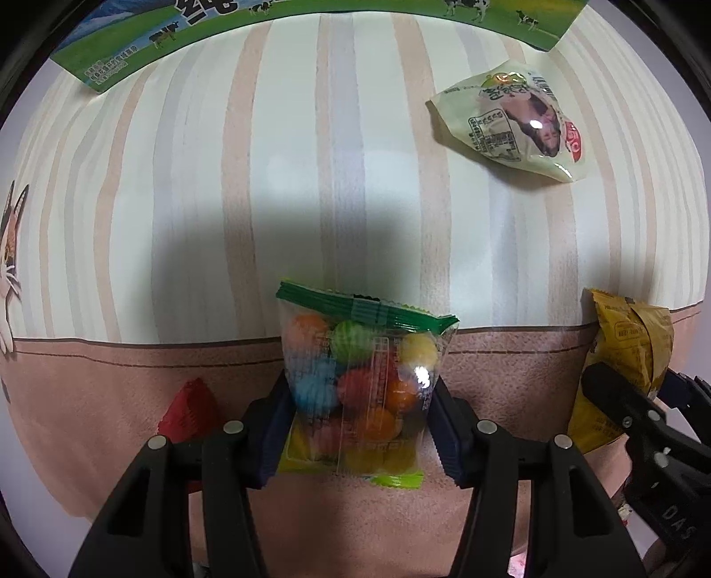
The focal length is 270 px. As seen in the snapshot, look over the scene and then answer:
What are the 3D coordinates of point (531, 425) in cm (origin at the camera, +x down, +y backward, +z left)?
(7.3, -12.6, -10.5)

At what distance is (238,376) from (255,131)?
0.388ft

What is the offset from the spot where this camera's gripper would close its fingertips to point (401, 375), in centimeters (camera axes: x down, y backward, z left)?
(-1.0, 4.0, -1.6)

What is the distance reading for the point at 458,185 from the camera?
11.4cm

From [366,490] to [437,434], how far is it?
0.08m

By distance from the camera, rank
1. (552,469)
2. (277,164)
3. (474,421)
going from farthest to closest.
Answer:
(277,164) → (474,421) → (552,469)

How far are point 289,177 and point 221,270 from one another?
5.2 cm

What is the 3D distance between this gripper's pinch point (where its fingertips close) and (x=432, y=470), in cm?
7.6

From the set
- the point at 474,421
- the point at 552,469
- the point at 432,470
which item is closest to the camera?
the point at 552,469

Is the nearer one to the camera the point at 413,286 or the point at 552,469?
the point at 552,469

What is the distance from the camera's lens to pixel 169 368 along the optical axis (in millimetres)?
117

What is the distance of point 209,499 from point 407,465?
0.249ft

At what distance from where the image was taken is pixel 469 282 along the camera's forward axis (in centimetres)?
12.0

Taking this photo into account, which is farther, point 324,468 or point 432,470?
point 432,470

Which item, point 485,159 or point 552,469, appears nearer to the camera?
point 552,469

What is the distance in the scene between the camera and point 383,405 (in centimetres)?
9.2

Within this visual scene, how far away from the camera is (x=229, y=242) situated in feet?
0.37

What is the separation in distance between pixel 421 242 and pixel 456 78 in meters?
0.10

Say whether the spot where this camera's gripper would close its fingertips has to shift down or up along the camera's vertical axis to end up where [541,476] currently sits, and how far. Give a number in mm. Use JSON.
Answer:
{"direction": "down", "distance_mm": 19}

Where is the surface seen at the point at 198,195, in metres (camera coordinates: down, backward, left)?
(-0.052, -0.109, 0.076)

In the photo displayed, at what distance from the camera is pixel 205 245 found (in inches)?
4.43

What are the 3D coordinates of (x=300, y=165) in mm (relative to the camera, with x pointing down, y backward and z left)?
(-61, -110, 24)

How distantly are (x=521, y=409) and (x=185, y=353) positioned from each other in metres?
0.18

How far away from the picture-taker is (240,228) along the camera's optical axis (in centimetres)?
11.3

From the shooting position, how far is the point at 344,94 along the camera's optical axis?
10.4cm

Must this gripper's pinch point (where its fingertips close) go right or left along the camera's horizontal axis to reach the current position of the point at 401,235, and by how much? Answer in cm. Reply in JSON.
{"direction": "right", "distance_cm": 2.1}

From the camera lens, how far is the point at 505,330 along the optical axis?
123 mm
